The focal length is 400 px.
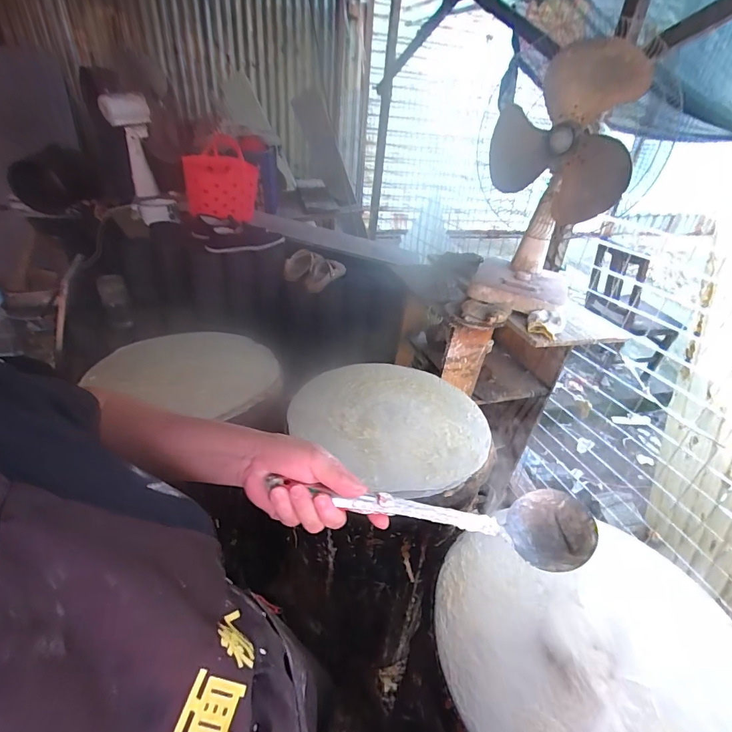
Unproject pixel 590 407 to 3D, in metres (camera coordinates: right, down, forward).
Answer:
(0.734, 0.137, 1.295)

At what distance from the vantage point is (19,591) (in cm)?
18.5

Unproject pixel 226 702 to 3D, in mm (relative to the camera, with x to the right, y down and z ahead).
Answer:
(-79, 191, 225)

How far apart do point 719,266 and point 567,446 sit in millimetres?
684

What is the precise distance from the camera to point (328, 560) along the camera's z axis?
2.354 feet

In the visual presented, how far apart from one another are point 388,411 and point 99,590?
22.82 inches

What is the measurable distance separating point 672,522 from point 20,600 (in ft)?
5.363

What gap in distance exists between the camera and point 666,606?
484 mm

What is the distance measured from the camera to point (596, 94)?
82.6 centimetres

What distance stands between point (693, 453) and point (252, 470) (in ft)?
4.372

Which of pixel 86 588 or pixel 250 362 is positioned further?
pixel 250 362

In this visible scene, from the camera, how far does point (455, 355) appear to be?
1.009 metres

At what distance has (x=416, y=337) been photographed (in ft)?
4.577

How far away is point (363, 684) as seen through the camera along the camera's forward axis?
0.901m

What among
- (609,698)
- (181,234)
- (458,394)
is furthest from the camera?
(181,234)

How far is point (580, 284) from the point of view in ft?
4.199

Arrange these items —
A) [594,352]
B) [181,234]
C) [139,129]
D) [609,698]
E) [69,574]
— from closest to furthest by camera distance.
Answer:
[69,574] → [609,698] → [594,352] → [181,234] → [139,129]

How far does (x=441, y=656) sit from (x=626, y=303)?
1.160 meters

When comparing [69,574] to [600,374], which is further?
[600,374]

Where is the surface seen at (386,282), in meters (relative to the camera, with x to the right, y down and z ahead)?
(0.071, -0.289, 1.396)

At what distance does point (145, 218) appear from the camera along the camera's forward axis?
4.970ft

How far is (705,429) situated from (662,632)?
0.910m

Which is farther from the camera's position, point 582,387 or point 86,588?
point 582,387
